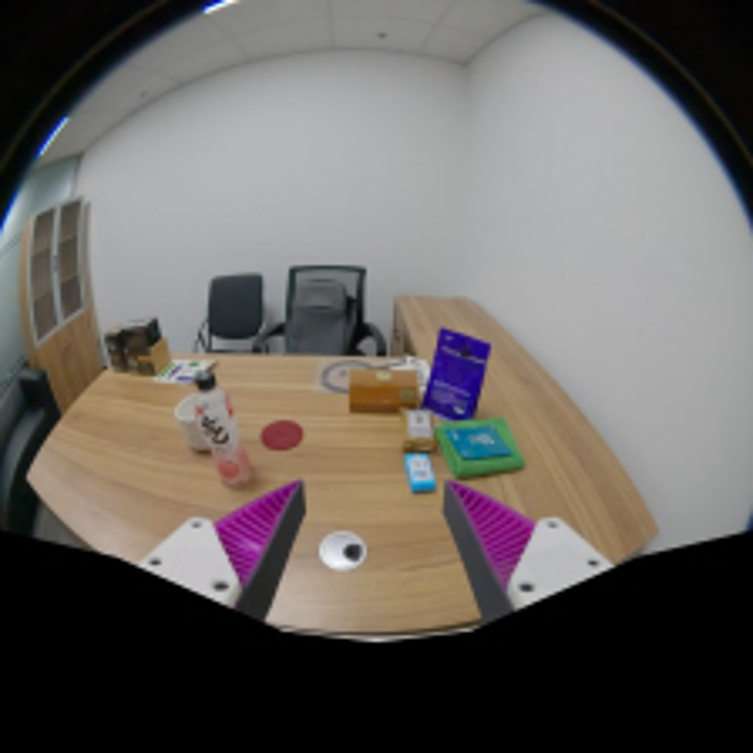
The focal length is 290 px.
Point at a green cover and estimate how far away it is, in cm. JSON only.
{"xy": [479, 465], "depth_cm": 49.3}
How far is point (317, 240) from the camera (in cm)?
168.9
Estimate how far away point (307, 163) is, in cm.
142.8
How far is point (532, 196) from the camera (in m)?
0.90
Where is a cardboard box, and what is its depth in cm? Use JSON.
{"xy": [381, 391], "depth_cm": 63.0}
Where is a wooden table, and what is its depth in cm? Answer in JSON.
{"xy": [381, 519], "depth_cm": 41.9}
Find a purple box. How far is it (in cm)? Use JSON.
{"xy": [462, 371], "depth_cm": 61.0}
